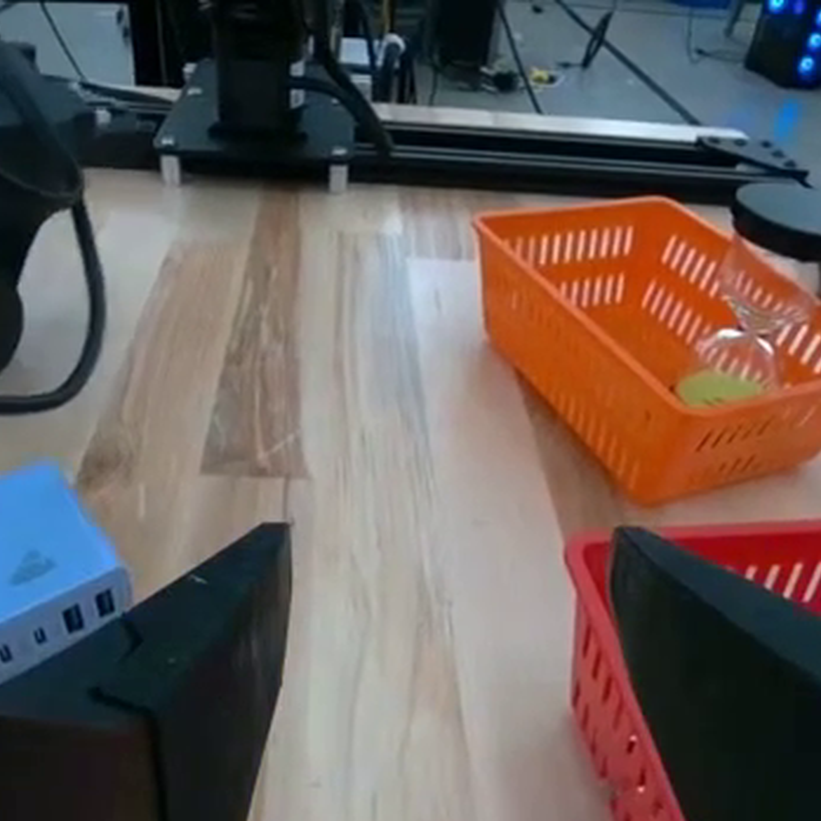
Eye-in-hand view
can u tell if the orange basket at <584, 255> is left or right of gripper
right
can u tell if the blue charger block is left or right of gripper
left
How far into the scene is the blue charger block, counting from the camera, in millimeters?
208 mm
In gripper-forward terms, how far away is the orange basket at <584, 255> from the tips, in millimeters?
282 mm
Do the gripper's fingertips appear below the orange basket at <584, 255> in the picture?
yes
